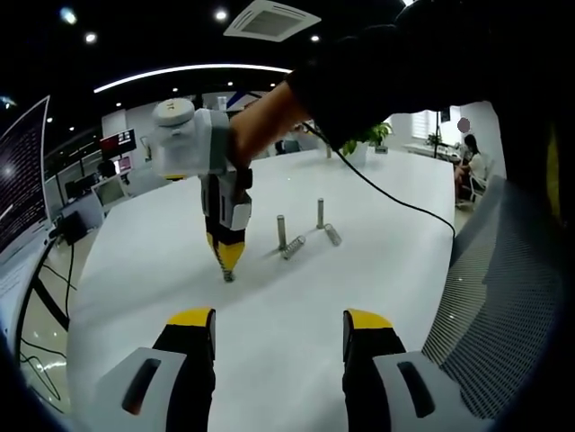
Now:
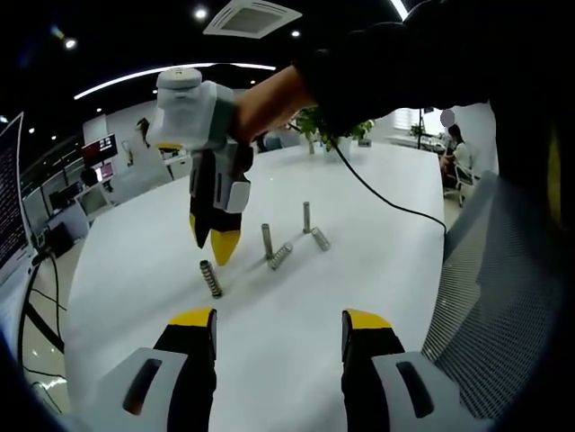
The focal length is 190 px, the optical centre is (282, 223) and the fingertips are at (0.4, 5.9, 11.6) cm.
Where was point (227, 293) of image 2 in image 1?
[238, 280]
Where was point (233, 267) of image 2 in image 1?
[245, 256]
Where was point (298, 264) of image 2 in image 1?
[310, 256]
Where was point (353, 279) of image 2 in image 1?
[362, 273]
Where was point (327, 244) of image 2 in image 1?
[339, 239]
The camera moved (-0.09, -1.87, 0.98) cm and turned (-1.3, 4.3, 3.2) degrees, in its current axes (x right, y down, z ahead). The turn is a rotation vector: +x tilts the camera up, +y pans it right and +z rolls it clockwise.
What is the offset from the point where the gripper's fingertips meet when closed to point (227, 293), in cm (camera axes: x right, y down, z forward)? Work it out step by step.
Match in image 1: (238, 280)
Lens distortion: too large to triangulate
Depth by eye ≈ 23.9 cm
Right of the camera ≈ -7.5 cm
Down from the camera ≈ 9.5 cm
Offset = (right, down, depth) − fingertips = (-7.5, 9.5, 23.9) − (0.4, 5.9, 11.6) = (-7.9, 3.6, 12.3) cm
Would the fingertips close on that exact spot? no
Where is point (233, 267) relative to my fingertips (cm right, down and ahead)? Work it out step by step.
Match in image 1: (245, 256)
Lens distortion: too large to triangulate
Depth by eye ≈ 28.6 cm
Right of the camera ≈ -7.8 cm
Down from the camera ≈ 6.9 cm
Offset = (right, down, depth) − fingertips = (-7.8, 6.9, 28.6) − (0.4, 5.9, 11.6) = (-8.2, 1.0, 17.0) cm
Would the fingertips close on that exact spot? no
